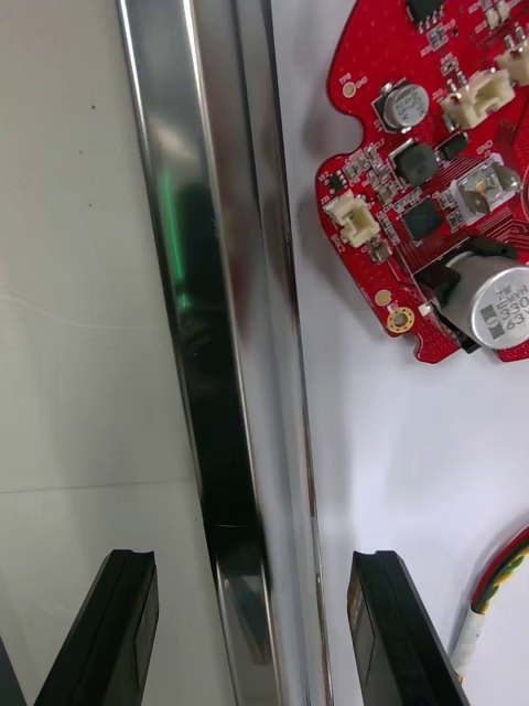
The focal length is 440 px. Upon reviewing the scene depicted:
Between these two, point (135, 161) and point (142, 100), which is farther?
point (135, 161)

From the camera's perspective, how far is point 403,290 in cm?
9.1

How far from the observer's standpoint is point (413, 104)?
71 mm

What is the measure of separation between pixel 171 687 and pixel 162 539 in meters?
0.062

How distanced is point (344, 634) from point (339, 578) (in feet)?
0.072

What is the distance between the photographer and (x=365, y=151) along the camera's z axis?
0.079 m

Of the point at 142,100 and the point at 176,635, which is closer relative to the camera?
the point at 142,100

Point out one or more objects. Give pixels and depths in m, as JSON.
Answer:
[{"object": "circuit board", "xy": [442, 186], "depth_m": 0.083}]

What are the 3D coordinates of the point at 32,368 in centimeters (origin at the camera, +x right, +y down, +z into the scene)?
(-5.7, 0.4, 11.1)

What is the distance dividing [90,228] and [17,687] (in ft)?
0.521

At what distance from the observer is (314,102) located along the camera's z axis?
0.286ft

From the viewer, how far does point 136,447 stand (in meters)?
0.116

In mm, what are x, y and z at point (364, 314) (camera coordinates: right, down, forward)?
(25, -9, 101)

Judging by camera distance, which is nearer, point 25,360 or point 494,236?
point 494,236

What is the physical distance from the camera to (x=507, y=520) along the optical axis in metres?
0.118

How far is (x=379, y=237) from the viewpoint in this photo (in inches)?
3.38

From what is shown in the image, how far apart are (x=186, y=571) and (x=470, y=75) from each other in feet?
0.454

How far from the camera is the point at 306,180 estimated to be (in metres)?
0.092
